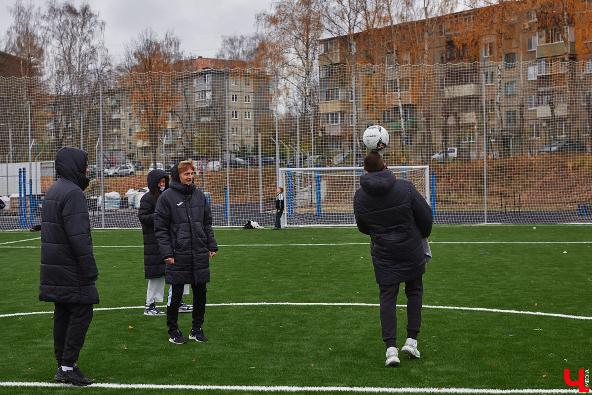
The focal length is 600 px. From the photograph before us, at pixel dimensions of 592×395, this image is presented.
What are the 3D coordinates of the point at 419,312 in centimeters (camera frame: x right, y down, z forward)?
(104, 98, 512)

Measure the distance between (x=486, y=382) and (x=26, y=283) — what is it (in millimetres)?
7648

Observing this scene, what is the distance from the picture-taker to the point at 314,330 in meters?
6.30

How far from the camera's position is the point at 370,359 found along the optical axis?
523 centimetres

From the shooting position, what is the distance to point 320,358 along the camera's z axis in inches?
208

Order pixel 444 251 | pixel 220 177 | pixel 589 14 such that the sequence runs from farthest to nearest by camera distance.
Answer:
pixel 589 14 → pixel 220 177 → pixel 444 251

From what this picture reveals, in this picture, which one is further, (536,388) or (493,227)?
(493,227)

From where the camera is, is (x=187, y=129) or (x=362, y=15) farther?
(x=362, y=15)

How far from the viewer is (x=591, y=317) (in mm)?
6520

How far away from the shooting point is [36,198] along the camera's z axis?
2353 centimetres

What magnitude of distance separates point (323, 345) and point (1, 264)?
8.62 meters

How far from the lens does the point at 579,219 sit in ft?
63.8

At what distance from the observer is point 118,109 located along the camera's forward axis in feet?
76.8

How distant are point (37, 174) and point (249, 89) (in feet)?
33.2

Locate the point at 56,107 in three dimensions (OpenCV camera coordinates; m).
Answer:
(-9.80, -3.67, 24.78)

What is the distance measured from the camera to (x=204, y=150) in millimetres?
22922

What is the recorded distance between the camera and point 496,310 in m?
7.02

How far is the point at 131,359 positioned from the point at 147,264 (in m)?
1.83

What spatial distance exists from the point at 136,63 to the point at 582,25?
30.4 metres

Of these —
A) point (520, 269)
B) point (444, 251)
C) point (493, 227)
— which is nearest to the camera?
point (520, 269)

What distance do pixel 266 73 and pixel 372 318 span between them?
16.7m

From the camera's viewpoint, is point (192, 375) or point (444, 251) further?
point (444, 251)

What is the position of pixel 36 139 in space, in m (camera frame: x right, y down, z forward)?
(-9.89, -2.19, 23.05)
